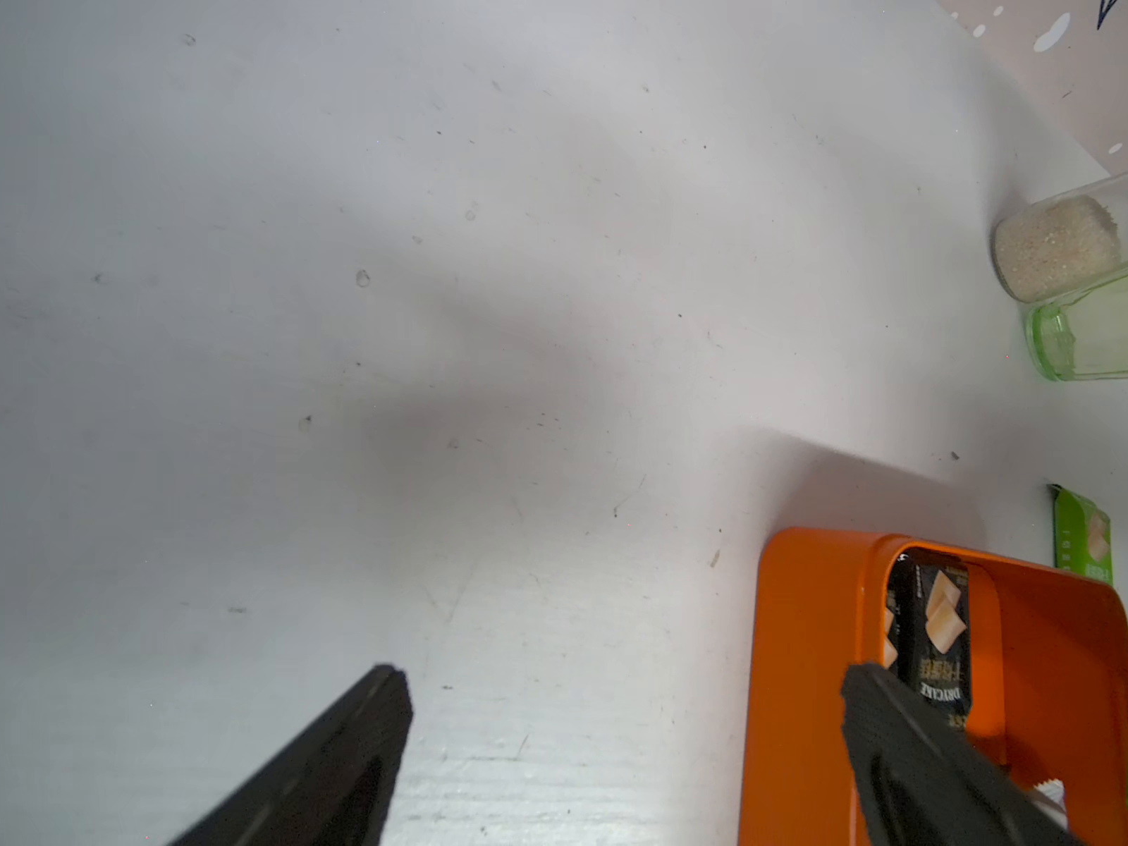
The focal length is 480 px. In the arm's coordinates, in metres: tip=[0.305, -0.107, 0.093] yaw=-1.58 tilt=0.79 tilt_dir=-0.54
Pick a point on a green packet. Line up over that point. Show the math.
Green packet: pixel (1081, 521)
Going straight down, the gripper lands at: (522, 610)
Error right in the image ≈ 0.371 m
Error up in the image ≈ 0.025 m
Image right, in the arm's axes = (cos(yaw), sin(yaw)) = (cos(-1.58), sin(-1.58)) = (-0.009, -1.000)
Image up, in the arm's axes = (-sin(yaw), cos(yaw)) = (1.000, -0.009)
Move = error right * image right + error up * image up = 0.371 * (-0.009, -1.000) + 0.025 * (1.000, -0.009) = (0.022, -0.371) m
Goal = tip + move = (0.305, -0.107) + (0.022, -0.371) = (0.327, -0.478) m
Distance to move = sqrt(0.022^2 + (-0.371)^2) = 0.372 m
Lined up before the move (within 0.02 m)? 0.372 >= 0.02, so no
